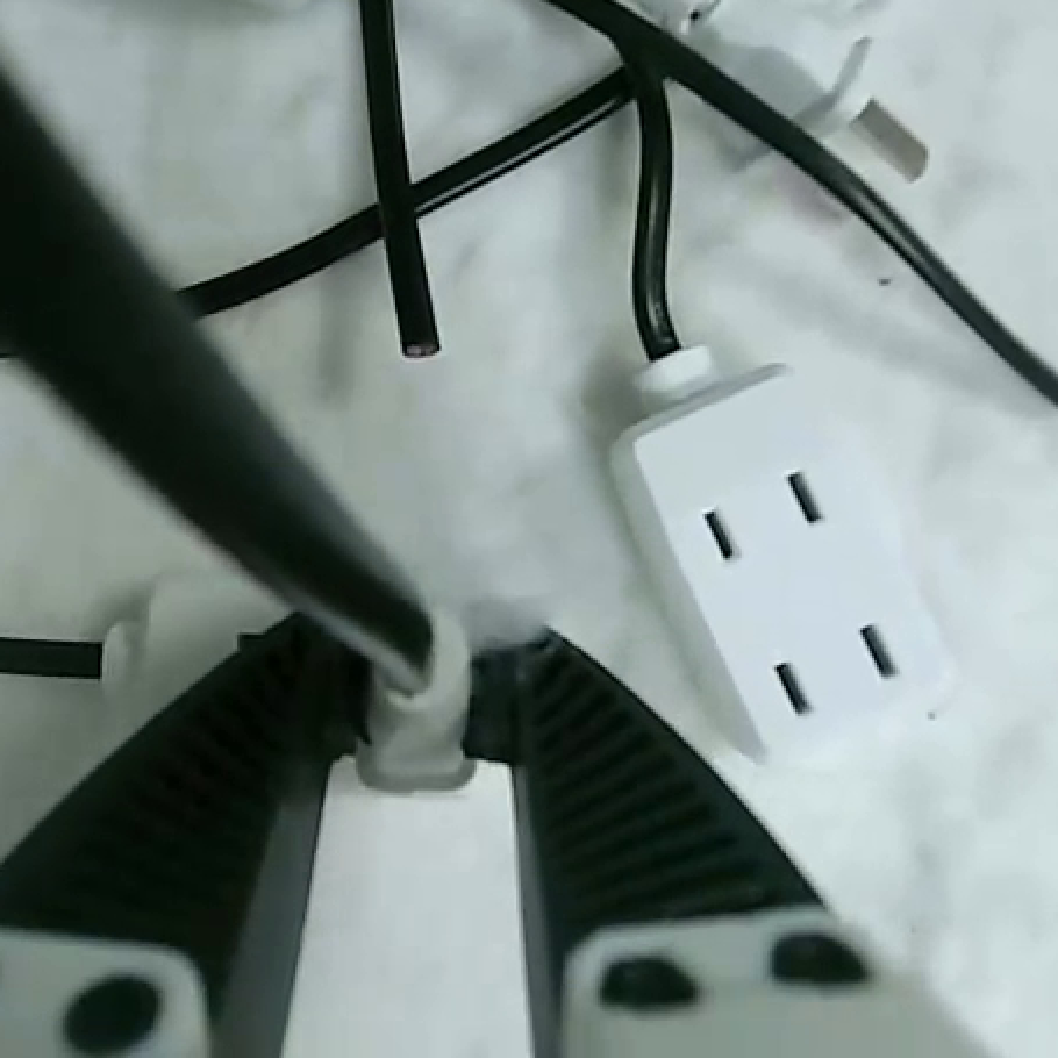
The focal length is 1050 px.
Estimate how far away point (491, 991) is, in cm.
15.0
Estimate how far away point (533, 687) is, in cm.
12.0
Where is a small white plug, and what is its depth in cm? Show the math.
Pixel: (412, 731)
Edges: (368, 701), (468, 701)
Size in pixels = 468 − 368 = 100 px
Physical size ≈ 1.1 cm
Distance = focal length × physical size / size in pixels = 1050 × 1.1 / 100 = 11.6 cm
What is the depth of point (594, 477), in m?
0.151
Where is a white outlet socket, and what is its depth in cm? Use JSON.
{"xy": [780, 559], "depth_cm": 13.8}
